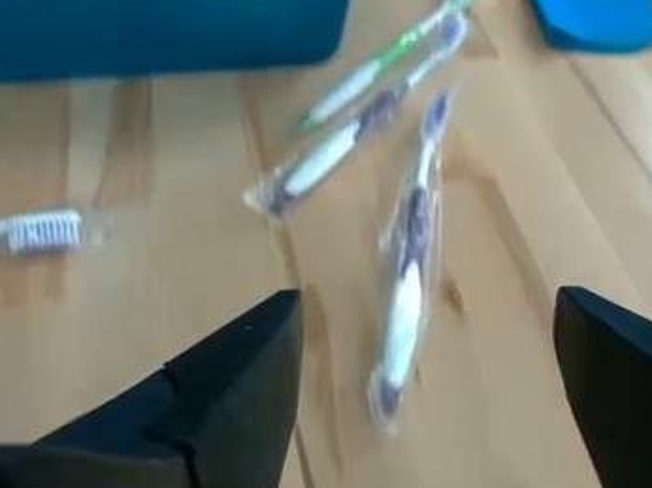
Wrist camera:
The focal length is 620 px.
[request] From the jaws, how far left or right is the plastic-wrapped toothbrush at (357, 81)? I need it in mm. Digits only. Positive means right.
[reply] -28
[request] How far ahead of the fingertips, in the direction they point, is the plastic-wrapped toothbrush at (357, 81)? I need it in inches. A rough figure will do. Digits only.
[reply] 11
